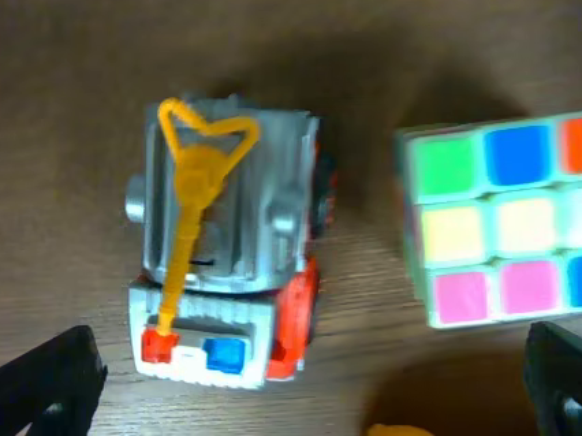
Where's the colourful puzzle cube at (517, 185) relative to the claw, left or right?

Right

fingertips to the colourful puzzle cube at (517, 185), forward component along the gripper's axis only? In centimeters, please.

3.6 cm

